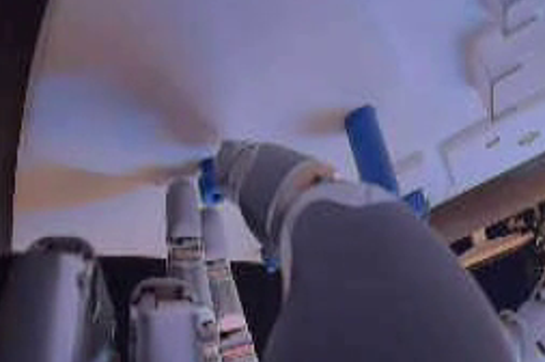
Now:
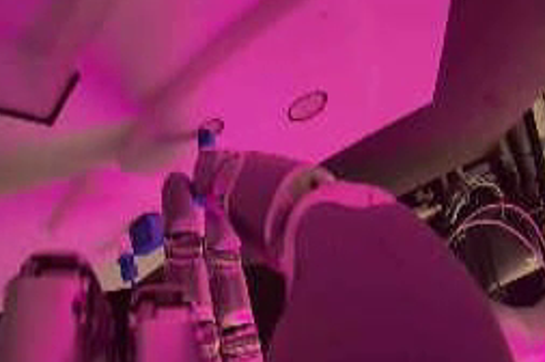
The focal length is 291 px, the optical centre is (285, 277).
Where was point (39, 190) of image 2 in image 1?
[402, 152]
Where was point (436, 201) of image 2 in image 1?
[529, 229]
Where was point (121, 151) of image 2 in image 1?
[451, 143]
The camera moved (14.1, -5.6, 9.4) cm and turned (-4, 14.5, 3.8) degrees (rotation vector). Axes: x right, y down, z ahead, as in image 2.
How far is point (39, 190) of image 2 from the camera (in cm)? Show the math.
Same point in image 1: (402, 152)
Lens distortion: too large to triangulate
Depth ~ 10.3 cm
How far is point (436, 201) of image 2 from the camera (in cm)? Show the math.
Same point in image 1: (529, 229)
Lens distortion: too large to triangulate
Depth ~ 147.2 cm
